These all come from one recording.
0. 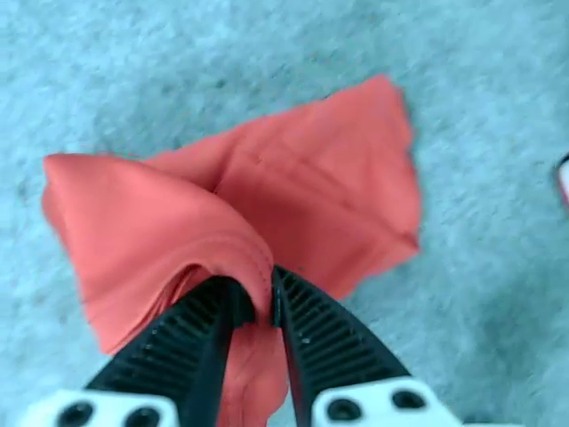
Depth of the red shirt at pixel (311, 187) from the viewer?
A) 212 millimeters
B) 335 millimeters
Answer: A) 212 millimeters
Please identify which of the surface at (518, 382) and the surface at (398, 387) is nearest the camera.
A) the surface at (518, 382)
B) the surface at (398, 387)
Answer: B) the surface at (398, 387)
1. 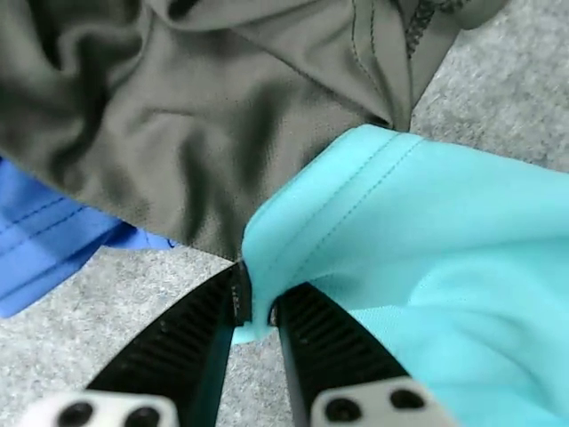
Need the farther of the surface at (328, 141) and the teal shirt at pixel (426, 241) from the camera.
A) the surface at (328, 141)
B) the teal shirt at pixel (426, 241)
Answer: A) the surface at (328, 141)
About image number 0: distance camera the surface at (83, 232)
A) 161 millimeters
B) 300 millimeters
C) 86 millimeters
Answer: A) 161 millimeters
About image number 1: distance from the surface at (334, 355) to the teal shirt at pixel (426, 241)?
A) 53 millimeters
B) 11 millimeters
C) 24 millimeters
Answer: A) 53 millimeters
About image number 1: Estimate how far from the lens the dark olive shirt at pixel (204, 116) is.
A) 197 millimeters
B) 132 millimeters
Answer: B) 132 millimeters
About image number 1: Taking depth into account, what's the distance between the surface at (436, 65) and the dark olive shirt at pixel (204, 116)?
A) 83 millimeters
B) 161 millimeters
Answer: A) 83 millimeters
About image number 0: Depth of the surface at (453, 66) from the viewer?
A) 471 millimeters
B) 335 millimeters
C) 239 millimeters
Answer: C) 239 millimeters
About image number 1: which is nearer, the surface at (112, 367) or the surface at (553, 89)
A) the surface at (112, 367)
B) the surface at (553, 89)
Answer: A) the surface at (112, 367)
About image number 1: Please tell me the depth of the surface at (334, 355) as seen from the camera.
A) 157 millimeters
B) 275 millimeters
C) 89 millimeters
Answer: C) 89 millimeters
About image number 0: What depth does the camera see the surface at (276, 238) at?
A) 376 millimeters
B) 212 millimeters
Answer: B) 212 millimeters
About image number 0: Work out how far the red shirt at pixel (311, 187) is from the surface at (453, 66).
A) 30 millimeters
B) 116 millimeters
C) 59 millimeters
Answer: B) 116 millimeters
